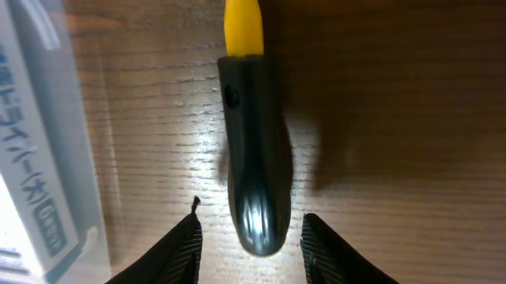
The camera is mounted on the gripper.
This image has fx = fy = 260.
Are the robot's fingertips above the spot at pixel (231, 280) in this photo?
Yes.
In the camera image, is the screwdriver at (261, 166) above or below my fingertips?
Above.
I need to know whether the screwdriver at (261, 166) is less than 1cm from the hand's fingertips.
No.
